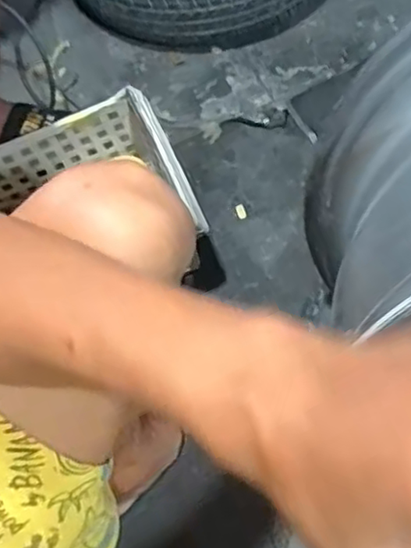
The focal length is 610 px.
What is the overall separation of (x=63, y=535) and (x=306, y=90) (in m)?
0.725

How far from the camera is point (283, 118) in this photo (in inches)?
36.51

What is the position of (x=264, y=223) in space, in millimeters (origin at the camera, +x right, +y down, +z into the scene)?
(89, -77, 863)

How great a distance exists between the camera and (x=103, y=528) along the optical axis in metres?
0.484

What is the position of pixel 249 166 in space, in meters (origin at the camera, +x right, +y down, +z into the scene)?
(0.070, -0.168, 0.910)

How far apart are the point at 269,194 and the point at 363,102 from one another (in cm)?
44.9

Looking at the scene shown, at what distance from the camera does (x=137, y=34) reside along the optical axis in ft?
3.342

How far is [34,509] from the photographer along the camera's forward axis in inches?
16.51

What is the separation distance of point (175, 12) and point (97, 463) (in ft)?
2.372

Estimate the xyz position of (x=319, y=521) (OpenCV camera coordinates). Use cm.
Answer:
(3.6, 7.3, 19.1)

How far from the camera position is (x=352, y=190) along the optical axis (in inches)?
17.79

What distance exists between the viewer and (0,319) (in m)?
0.290

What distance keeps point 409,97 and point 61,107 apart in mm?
742

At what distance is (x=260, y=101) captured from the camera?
951mm

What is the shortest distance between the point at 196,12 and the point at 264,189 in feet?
0.980

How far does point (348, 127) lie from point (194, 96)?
592 millimetres

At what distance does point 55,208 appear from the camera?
37.0 cm

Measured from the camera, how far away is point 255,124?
36.39 inches
